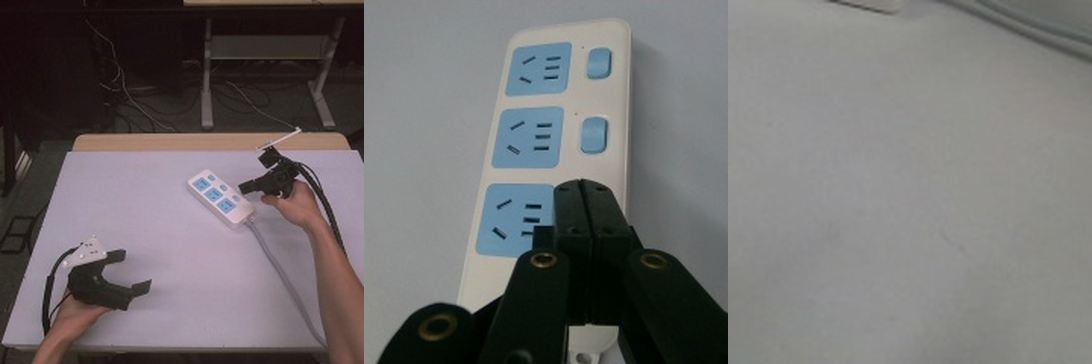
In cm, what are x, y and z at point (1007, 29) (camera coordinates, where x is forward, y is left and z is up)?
(33.8, -5.7, 9.1)

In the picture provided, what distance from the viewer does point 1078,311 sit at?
0.647ft

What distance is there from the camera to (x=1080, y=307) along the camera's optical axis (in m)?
0.200

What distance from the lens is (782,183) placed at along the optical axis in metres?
0.195

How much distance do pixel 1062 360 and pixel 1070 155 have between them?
0.367ft

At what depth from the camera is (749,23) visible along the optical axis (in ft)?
0.852

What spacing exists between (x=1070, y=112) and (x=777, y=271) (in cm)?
18.5

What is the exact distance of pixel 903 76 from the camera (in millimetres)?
267

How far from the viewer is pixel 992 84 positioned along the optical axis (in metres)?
0.288

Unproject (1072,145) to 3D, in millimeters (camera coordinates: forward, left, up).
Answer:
(271, -77, 17)

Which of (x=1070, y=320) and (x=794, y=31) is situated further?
(x=794, y=31)

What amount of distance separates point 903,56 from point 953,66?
2.8 cm

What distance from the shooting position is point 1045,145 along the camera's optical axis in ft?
0.864

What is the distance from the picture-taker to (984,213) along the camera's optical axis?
0.218m

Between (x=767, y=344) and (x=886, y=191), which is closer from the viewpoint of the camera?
(x=767, y=344)

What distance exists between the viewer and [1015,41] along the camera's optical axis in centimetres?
32.8

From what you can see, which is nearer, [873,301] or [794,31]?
[873,301]

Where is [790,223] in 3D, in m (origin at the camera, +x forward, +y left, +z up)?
(0.184, 0.041, -0.014)

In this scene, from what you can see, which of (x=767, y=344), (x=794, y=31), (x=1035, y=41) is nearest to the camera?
(x=767, y=344)

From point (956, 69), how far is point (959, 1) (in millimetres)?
78

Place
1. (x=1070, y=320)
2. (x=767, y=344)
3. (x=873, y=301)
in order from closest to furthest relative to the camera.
(x=767, y=344), (x=873, y=301), (x=1070, y=320)

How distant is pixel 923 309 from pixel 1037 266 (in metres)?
0.053

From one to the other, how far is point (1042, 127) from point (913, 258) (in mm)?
117
